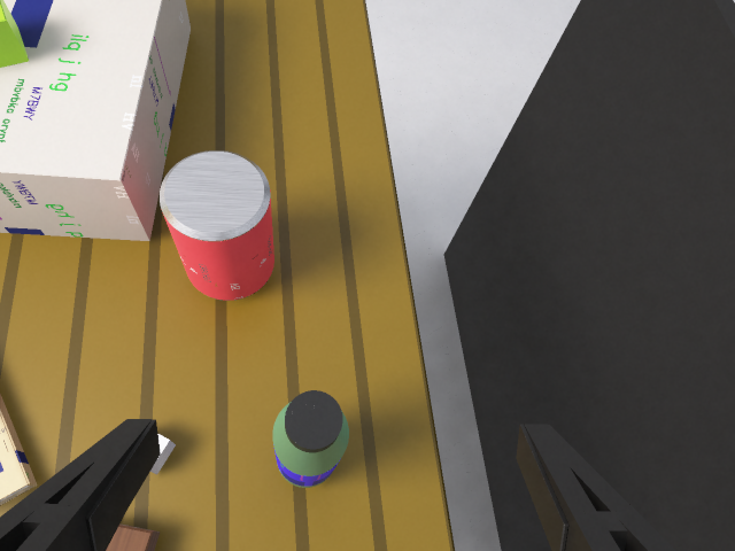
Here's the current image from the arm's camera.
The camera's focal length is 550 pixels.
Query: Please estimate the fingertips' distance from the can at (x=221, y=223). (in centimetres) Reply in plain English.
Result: The gap from the gripper tips to the can at (x=221, y=223) is around 28.8 cm.
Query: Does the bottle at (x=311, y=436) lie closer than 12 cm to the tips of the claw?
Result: No.
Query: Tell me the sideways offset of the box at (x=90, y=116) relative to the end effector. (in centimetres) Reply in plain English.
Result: Laterally, the box at (x=90, y=116) lies away from the gripper tips by 20.6 cm to the left.
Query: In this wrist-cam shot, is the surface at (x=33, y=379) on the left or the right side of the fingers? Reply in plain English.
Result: To bring the tool in line with the surface at (x=33, y=379), nudge it left.
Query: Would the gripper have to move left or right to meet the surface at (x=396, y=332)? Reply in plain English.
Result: In the photo, the surface at (x=396, y=332) is found to the right of the gripper.
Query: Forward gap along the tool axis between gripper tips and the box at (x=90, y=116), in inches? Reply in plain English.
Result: Counting only the direction the gripper points, the box at (x=90, y=116) is ahead of the jaw tips by 13.4 in.
